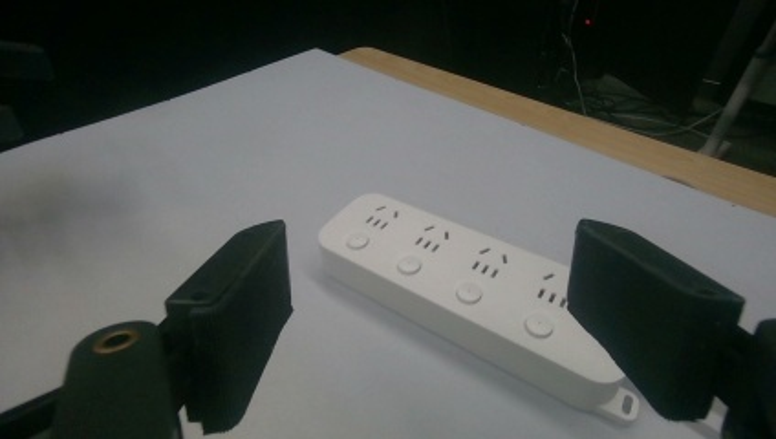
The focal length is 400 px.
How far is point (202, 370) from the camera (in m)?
0.064
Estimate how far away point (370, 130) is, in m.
0.450
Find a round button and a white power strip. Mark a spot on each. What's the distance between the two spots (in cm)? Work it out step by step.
Round button: at (540, 326), depth ≈ 21.2 cm
White power strip: at (474, 288), depth ≈ 23.5 cm
Difference across the image ≈ 3.5 cm
Depth difference = 23.5 − 21.2 = 2.3 cm
Distance = √(difference across the image² + depth difference²) = √(3.5² + 2.3²) = 4.2 cm
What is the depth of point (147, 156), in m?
0.437
